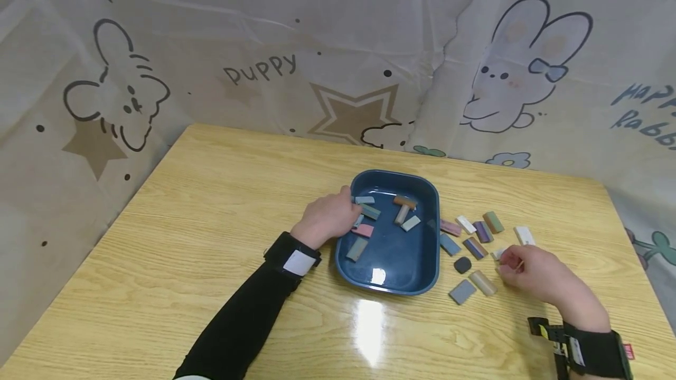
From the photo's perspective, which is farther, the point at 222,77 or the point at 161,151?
the point at 161,151

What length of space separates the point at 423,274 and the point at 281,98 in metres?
0.460

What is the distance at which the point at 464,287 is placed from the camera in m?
0.457

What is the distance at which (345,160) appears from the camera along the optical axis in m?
0.613

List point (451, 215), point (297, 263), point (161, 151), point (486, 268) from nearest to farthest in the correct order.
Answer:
point (297, 263) → point (486, 268) → point (451, 215) → point (161, 151)

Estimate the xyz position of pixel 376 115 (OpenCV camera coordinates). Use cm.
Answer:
(6.7, -16.9, 53.6)

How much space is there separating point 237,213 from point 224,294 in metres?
0.166

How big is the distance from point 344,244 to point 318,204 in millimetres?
102

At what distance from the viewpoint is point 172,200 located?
527 mm

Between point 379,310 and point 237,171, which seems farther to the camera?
point 237,171

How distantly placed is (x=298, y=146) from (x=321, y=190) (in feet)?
0.516

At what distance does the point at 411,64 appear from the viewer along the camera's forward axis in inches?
16.69

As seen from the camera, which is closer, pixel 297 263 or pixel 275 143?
pixel 297 263

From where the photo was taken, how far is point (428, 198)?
19.93 inches

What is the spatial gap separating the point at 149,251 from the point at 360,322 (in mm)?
392

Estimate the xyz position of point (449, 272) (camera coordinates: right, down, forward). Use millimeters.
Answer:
(190, 166, 474)

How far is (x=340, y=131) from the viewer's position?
596mm

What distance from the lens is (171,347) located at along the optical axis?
389 mm

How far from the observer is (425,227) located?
0.511 m

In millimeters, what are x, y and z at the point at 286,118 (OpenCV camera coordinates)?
(-130, -181, 594)

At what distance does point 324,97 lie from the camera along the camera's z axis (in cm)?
51.6

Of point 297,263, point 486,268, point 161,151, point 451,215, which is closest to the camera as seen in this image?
point 297,263

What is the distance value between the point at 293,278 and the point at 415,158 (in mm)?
421
